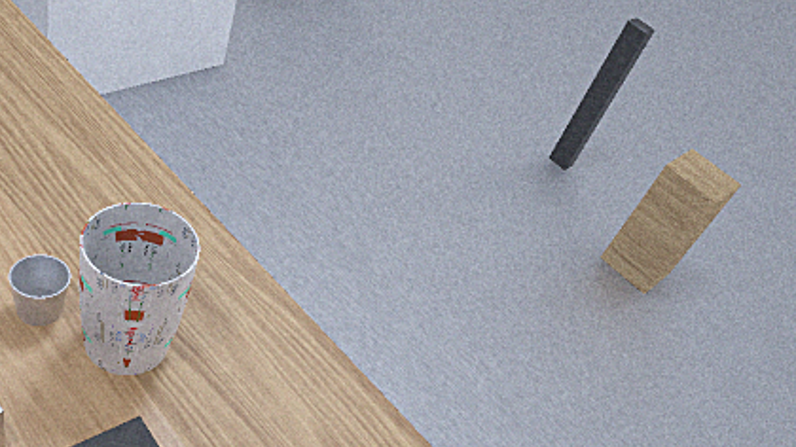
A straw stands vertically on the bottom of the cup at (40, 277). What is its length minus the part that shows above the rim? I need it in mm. 39
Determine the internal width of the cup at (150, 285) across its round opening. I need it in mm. 90
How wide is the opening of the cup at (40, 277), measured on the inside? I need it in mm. 48
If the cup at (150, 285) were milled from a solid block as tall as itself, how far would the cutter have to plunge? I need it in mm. 129
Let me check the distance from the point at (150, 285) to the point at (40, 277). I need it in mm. 172
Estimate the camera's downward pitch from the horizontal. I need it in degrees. 40
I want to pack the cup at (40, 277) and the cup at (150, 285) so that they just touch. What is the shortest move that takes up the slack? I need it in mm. 17
